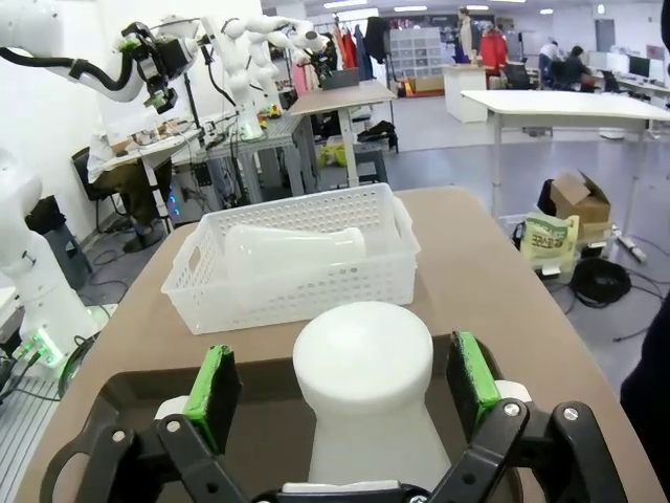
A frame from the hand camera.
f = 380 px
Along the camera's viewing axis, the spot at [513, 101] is 1.50 m out.
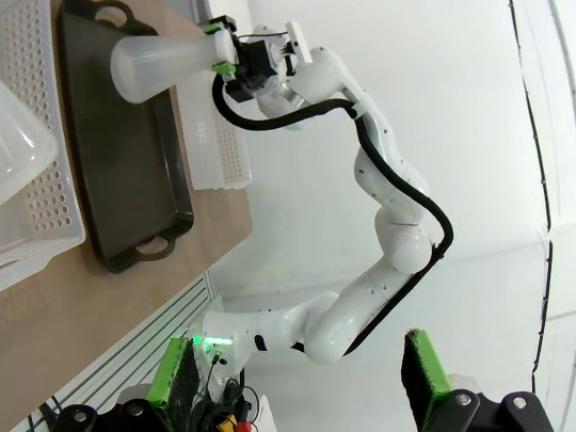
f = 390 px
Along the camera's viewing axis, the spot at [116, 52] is 0.49 m out.
